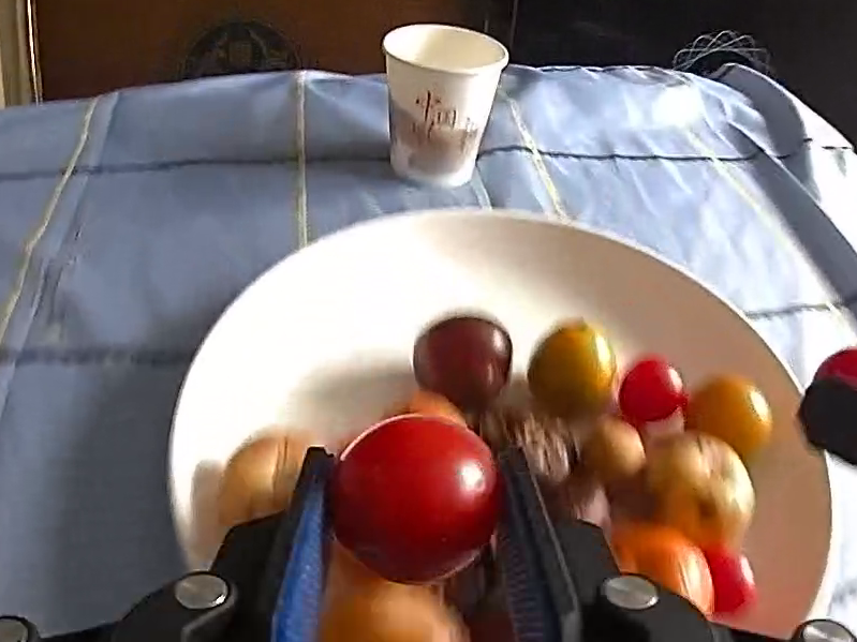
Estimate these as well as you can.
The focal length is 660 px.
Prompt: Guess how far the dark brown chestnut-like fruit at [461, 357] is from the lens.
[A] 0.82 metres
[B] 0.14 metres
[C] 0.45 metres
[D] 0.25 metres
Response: D

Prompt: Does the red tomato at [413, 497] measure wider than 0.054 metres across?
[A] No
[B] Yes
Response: A

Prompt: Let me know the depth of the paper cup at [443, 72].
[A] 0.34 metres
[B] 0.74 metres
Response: A

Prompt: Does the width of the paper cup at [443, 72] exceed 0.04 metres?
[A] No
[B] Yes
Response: B

